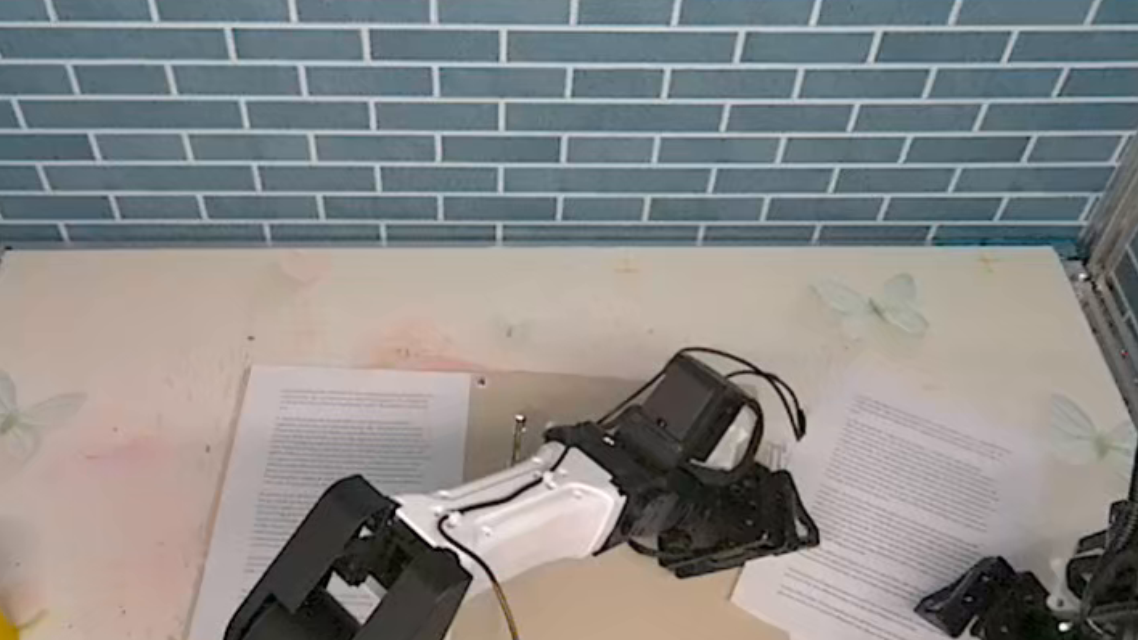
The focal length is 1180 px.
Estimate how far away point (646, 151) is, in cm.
119.5
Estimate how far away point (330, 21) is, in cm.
107.2
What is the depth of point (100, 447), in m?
1.08
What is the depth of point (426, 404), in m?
1.11
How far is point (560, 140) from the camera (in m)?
1.17
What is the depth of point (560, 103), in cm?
113.7
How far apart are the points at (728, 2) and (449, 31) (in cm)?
25.2
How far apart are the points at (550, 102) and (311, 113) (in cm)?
23.2
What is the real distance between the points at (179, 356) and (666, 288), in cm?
49.3
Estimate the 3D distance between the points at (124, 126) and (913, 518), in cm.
82.5
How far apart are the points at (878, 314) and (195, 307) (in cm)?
69.1
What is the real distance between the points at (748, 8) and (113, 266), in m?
0.69
